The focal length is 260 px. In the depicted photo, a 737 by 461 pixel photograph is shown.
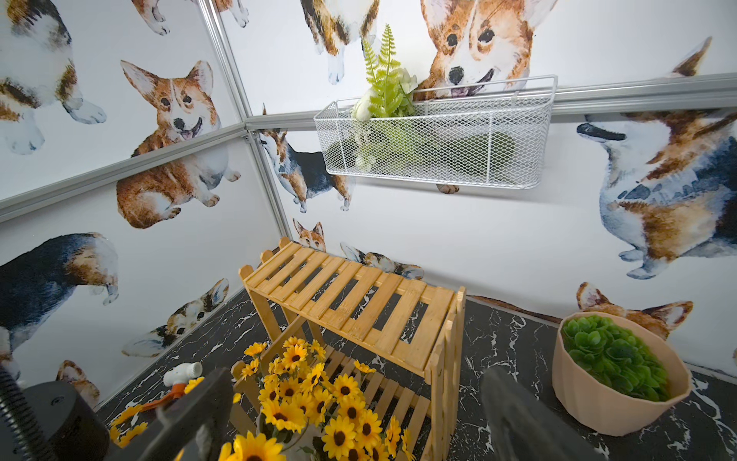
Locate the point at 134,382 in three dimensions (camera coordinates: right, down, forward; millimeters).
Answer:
(-527, 327, 607)

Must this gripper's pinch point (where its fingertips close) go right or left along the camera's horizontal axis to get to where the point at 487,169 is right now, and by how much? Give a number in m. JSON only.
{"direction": "right", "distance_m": 0.194}

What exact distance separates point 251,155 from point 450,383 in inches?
31.91

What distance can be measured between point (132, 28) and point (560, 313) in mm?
1100

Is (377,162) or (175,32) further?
(175,32)

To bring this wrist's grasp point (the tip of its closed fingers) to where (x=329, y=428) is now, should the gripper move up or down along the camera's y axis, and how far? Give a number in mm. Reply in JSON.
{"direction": "down", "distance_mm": 153}

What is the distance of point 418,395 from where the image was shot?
0.482 meters

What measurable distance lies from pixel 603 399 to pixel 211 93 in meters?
1.001

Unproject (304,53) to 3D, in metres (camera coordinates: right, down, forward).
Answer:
(-0.126, -0.394, 0.608)

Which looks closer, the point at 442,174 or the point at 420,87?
the point at 442,174

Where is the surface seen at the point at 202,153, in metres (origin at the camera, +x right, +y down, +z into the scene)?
(-0.430, -0.205, 0.715)

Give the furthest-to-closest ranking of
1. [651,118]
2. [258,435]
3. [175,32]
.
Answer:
[175,32]
[651,118]
[258,435]

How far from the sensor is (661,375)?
1.167 feet

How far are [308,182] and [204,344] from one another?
0.502 m

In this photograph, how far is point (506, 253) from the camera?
1.869 ft

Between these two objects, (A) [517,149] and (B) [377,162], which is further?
(B) [377,162]

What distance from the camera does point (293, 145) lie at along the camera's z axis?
77.2 centimetres

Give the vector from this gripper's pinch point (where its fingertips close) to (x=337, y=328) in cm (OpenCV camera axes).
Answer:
(-2.3, 4.6, 18.8)

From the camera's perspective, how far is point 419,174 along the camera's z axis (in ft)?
1.511

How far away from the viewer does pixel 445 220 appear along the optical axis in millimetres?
612

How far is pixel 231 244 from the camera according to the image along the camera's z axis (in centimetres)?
83.8

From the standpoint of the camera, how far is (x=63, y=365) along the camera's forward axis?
561 mm

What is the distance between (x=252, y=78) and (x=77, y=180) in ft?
1.505

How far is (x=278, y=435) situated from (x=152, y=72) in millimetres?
751

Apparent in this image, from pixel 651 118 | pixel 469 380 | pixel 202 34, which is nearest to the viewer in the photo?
pixel 651 118

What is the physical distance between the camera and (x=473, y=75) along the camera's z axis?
1.474ft

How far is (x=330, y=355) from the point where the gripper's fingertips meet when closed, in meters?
0.508
